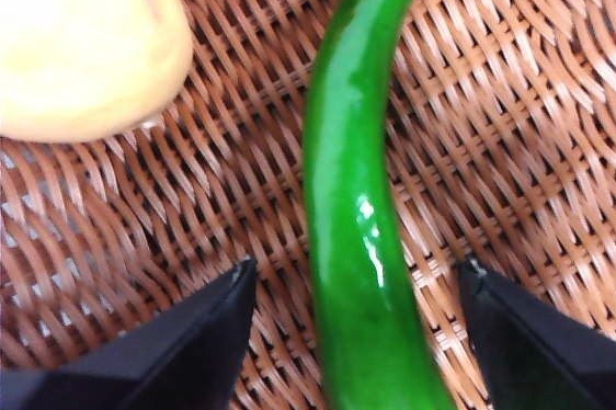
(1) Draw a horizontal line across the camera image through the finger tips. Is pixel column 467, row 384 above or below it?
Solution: below
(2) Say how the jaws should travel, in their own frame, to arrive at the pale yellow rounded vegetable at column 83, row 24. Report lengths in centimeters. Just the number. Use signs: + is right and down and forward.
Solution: (-5.8, -6.4, -0.4)
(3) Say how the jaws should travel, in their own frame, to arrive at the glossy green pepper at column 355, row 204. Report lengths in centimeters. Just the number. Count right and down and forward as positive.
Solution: (-0.1, -2.0, -0.1)
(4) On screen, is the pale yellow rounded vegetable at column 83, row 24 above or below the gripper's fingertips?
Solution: above
